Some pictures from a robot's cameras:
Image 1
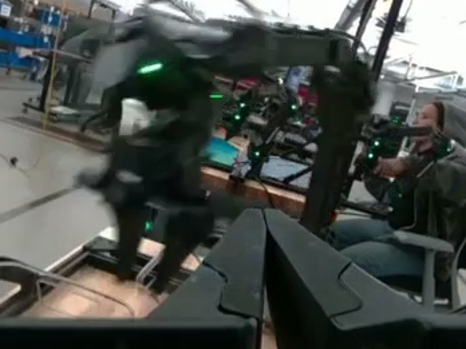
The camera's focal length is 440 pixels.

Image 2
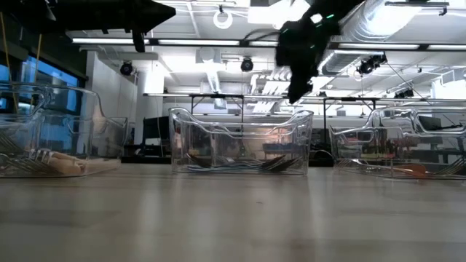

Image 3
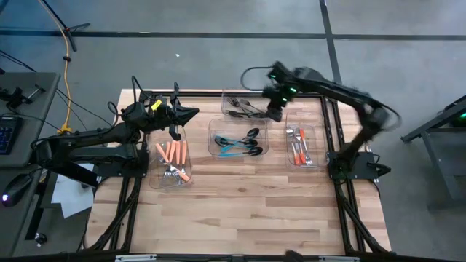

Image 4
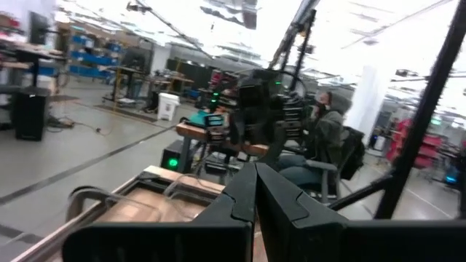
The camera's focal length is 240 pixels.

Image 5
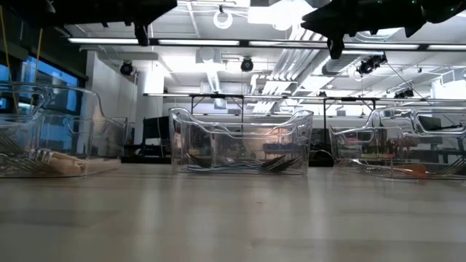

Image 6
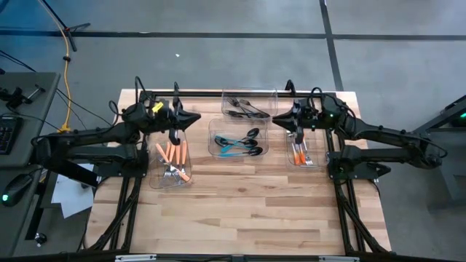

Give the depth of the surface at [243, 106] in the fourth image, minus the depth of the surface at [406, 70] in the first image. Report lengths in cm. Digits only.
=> -456
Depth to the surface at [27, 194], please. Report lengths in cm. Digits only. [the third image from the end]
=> 192
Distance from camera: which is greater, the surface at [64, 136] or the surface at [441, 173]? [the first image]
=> surface at [64, 136]
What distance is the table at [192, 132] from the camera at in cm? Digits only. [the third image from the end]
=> 178
